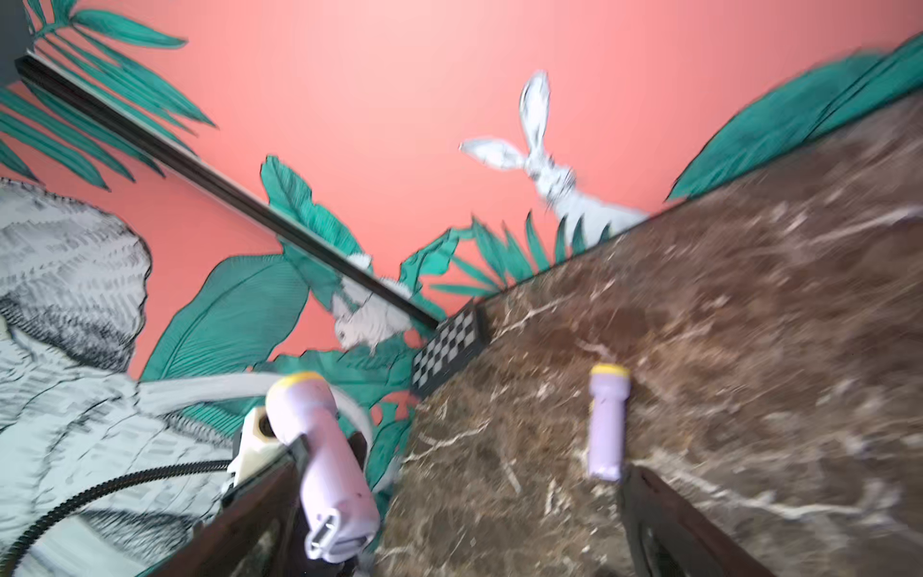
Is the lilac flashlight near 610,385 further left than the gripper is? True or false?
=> false
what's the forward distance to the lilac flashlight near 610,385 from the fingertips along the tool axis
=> 25.1 centimeters in the pointing direction.
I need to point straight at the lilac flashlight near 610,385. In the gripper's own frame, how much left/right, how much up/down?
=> The gripper should go 18.7 centimeters to the right and 18.2 centimeters down.
